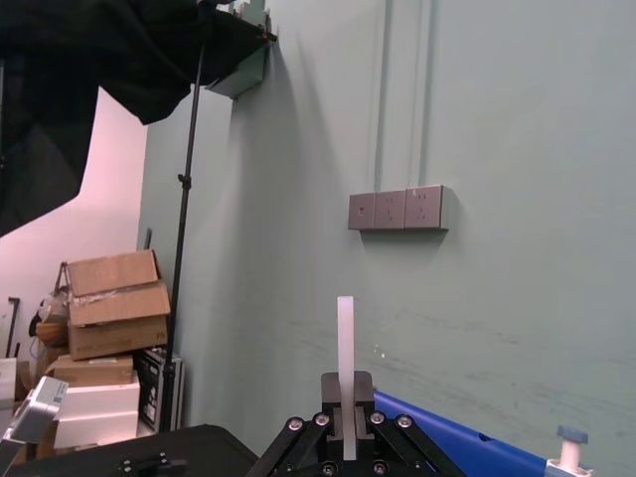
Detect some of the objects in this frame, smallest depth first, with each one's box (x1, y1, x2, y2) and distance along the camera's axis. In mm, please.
1. wall power socket: [349, 185, 453, 232]; 795 mm
2. black fabric softbox: [0, 0, 266, 237]; 1096 mm
3. white box: [0, 358, 17, 408]; 1296 mm
4. white box: [56, 373, 140, 421]; 1513 mm
5. white box: [54, 410, 138, 448]; 1544 mm
6. cardboard box: [47, 355, 133, 388]; 1614 mm
7. cardboard box: [67, 250, 170, 360]; 1681 mm

